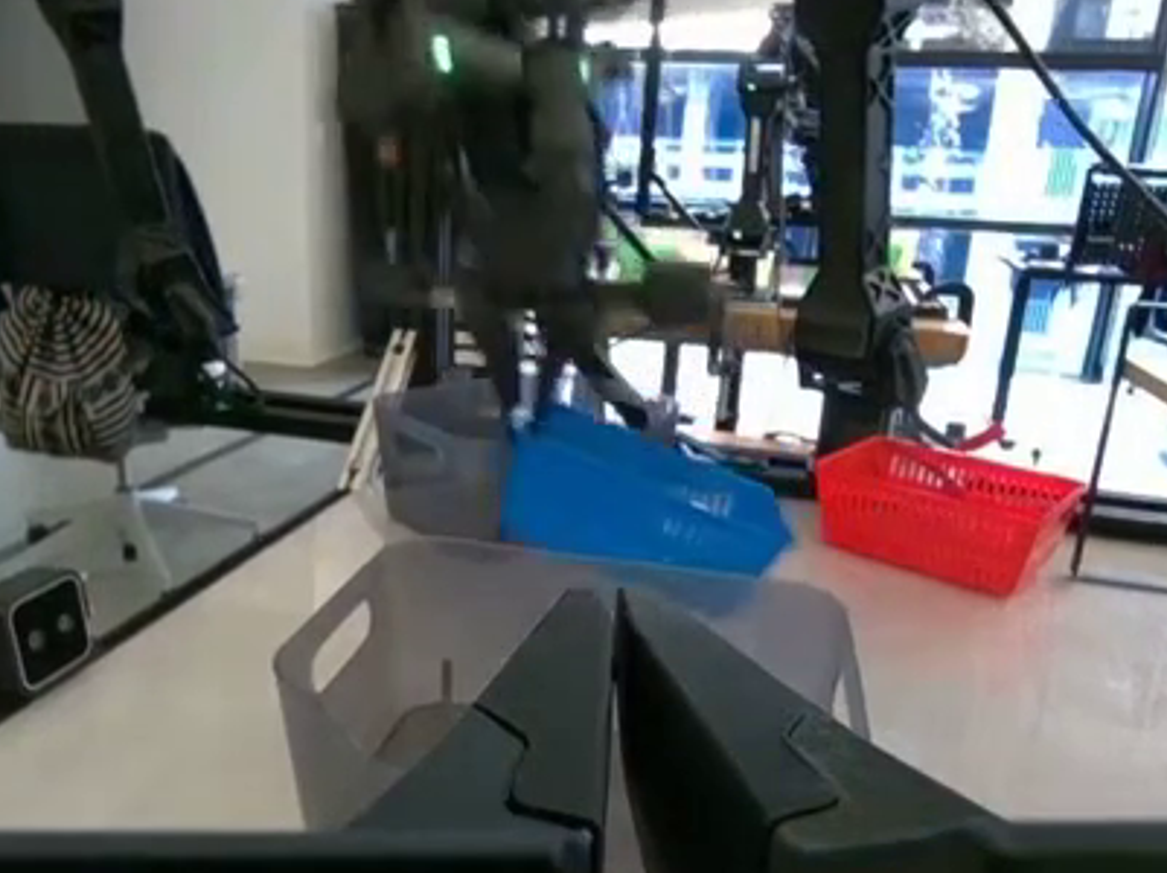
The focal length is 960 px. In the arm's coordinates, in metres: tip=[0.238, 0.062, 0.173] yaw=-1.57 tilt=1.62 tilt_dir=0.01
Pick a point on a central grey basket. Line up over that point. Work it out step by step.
Central grey basket: pixel (394, 656)
Where the gripper would land: below the picture
Offset right in the picture ≈ -0.073 m
Offset up in the picture ≈ 0.287 m
Picture right, in the arm's axes = (cos(yaw), sin(yaw)) = (cos(-1.57), sin(-1.57)) = (0.001, -1.000)
Picture up, in the arm's axes = (-sin(yaw), cos(yaw)) = (1.000, 0.001)
Move = offset right × picture right + offset up × picture up = -0.073 × (0.001, -1.000) + 0.287 × (1.000, 0.001) = (0.287, 0.073) m
New position = tip + move = (0.238, 0.062) + (0.287, 0.073) = (0.525, 0.135) m
Distance to move = √(0.287² + 0.073²) = 0.296 m
Lined up before the move (within 0.02 m)? 0.296 ≥ 0.02, so no
